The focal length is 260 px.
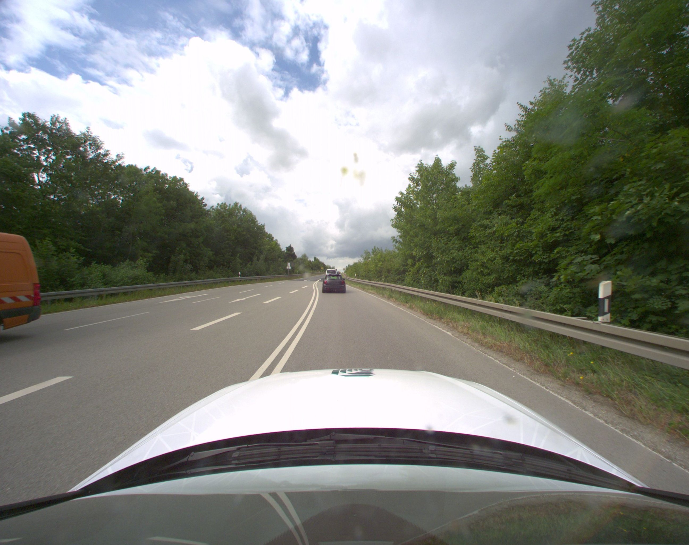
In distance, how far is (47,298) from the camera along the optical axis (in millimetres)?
6895

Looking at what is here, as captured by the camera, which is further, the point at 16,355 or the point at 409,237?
the point at 409,237

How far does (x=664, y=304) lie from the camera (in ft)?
14.0

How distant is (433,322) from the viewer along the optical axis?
25.0ft

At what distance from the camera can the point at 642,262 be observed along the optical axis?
5.03 meters

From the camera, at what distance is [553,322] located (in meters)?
4.39

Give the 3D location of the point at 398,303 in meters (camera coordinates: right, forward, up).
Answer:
(2.32, 12.27, -1.51)

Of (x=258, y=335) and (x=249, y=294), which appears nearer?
(x=258, y=335)

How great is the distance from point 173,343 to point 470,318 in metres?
7.63

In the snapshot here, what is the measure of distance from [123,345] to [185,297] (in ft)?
38.9

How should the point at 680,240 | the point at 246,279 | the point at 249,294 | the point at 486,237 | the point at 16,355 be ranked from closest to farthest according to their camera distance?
the point at 680,240 → the point at 16,355 → the point at 486,237 → the point at 249,294 → the point at 246,279

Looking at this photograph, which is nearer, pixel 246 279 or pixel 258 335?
pixel 258 335

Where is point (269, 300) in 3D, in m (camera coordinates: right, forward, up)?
(-4.38, 14.06, -1.58)

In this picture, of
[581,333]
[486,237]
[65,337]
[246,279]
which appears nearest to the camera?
[581,333]

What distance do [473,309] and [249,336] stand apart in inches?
246

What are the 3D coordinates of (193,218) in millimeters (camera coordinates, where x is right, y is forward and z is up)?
(-18657, 30807, 6189)

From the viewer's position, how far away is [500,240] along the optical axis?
9264 mm

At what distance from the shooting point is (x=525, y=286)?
25.6 ft

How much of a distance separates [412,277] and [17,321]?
17410 millimetres

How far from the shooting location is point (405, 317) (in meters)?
8.68

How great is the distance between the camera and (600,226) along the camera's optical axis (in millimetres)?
4809

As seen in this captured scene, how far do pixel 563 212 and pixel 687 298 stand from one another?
3.36 metres

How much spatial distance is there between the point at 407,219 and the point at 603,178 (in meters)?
9.16
